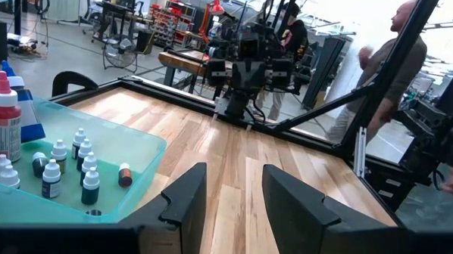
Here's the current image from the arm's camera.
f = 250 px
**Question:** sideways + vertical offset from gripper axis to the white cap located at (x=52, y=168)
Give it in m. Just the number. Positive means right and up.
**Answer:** -0.207, -0.082

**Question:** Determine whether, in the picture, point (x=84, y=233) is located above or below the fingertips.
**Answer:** below

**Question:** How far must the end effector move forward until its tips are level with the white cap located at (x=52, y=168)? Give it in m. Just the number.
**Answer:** 0.162

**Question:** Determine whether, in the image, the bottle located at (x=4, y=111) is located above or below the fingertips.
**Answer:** above

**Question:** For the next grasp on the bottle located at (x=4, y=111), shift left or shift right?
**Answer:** left

